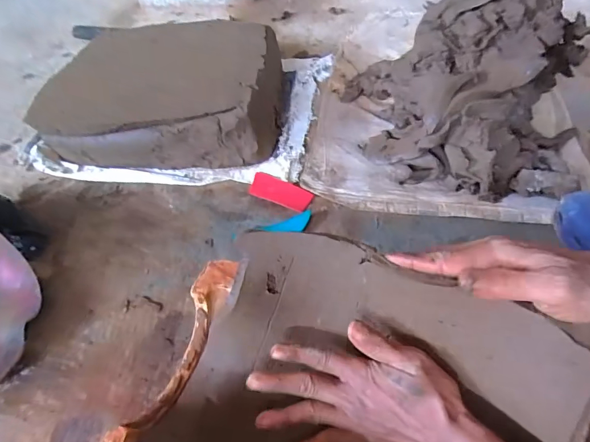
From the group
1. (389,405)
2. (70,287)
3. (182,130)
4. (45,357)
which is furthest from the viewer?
(182,130)

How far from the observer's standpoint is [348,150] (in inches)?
28.65

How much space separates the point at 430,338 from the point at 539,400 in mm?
90

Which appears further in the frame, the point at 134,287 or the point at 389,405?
the point at 134,287

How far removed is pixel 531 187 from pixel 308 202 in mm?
339

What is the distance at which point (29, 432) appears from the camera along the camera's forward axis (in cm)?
44.2

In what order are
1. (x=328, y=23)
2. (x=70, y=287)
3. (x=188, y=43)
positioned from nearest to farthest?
(x=70, y=287), (x=188, y=43), (x=328, y=23)

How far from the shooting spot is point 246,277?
0.358m

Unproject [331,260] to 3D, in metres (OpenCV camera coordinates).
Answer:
(0.033, 0.036, 0.363)

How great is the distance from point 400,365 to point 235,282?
0.161 m

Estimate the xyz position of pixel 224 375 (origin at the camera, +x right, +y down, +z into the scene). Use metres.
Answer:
(-0.068, 0.148, 0.379)

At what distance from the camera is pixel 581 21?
1.926 ft

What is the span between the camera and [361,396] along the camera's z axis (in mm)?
348

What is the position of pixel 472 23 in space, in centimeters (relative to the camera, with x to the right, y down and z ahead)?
(27.9, -31.1, 62.1)

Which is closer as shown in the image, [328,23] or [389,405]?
[389,405]

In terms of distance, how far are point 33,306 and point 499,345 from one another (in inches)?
20.70

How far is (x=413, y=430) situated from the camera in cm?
33.2

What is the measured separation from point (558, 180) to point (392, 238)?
25.7cm

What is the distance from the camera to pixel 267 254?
360 millimetres

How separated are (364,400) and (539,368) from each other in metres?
0.140

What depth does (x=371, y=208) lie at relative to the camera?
0.630 meters

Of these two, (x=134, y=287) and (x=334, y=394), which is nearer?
(x=334, y=394)

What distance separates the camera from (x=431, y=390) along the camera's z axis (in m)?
0.329
